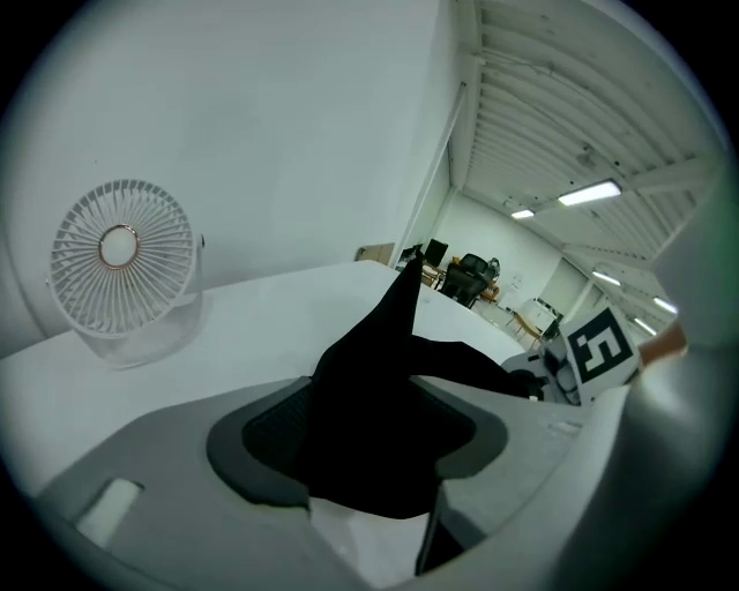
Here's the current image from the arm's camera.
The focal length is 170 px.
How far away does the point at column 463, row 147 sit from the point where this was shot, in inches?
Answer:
Roughly 86.5in from the viewpoint.
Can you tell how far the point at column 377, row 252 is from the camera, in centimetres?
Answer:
114.9cm.
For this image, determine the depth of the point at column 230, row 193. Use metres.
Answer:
0.262m, roughly.
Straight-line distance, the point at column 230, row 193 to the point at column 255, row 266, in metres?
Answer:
Around 0.191m, point to point.
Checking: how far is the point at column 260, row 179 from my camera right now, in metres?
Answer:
Looks like 0.302m.
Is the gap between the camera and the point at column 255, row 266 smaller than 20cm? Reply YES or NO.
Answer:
NO.
